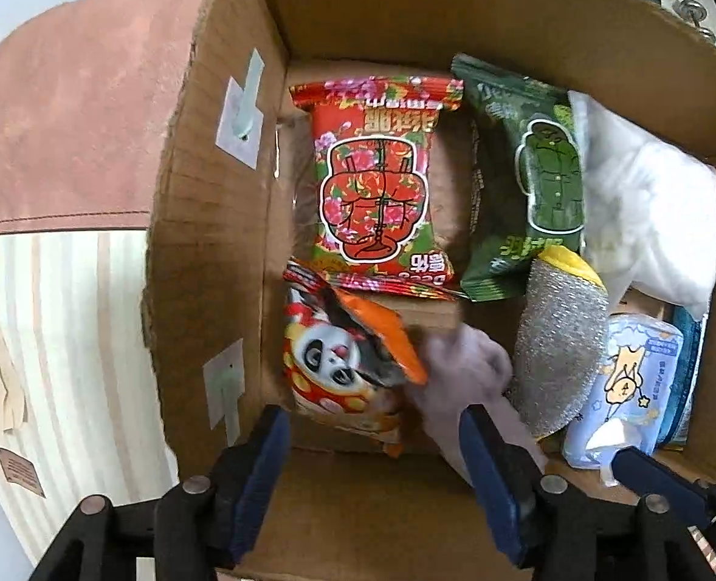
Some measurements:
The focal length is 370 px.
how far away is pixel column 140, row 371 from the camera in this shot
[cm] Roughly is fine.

About 22 cm from the camera.

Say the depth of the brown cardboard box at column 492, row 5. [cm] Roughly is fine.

Approximately 12 cm.

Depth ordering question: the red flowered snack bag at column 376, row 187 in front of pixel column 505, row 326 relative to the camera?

Yes

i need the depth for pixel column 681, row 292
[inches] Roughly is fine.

Pixel column 681, row 292 sits about 6 in away.

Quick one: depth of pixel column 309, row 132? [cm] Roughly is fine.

Roughly 20 cm.

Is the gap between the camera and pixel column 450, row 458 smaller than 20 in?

Yes

